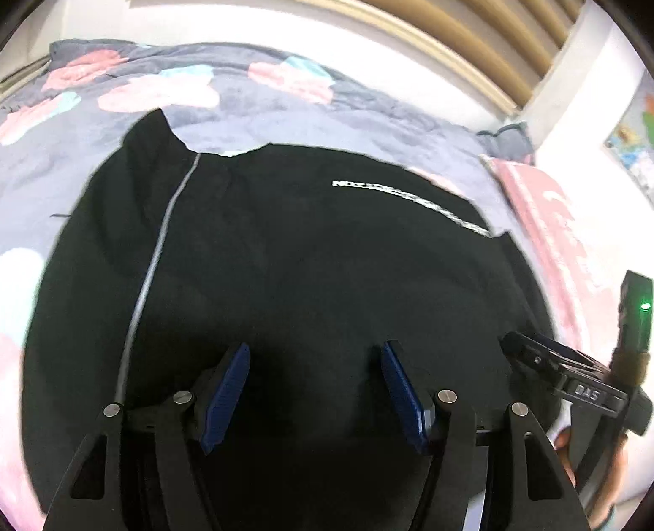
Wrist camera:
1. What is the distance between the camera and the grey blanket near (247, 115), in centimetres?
Maybe 35.7 centimetres.
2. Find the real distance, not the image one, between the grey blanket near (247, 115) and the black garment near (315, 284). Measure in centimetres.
I'd say 35.7 centimetres.
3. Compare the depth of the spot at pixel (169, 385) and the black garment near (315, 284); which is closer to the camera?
Should be the spot at pixel (169, 385).
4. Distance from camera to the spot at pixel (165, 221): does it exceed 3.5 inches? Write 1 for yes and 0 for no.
1
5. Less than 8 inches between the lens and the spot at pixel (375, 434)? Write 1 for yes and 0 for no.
1
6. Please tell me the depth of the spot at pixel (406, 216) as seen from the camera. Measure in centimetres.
It's about 18.0 centimetres away.
